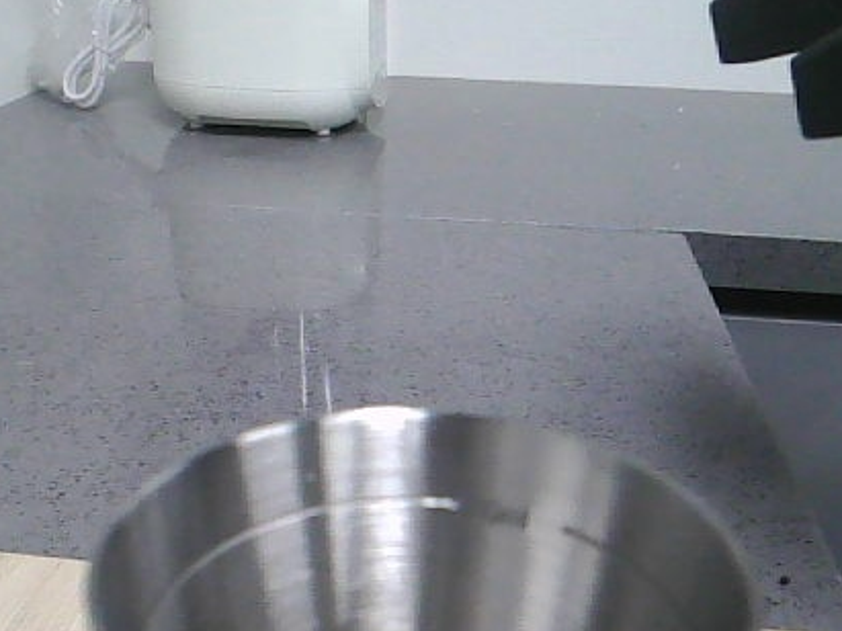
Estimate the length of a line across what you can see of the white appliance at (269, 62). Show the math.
Physical size ≈ 20.9 cm
Opposite edges: (154, 62), (384, 62)
Apparent size = 384 - 154 = 230 px
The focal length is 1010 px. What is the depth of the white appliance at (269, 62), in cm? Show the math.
Distance = focal length * physical size / apparent size = 1010 * 20.9 / 230 = 91.8 cm
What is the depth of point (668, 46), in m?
1.203
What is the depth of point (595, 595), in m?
0.123
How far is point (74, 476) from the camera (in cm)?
40.5
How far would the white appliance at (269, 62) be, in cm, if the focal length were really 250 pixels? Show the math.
Distance = focal length * physical size / apparent size = 250 * 20.9 / 230 = 22.7 cm
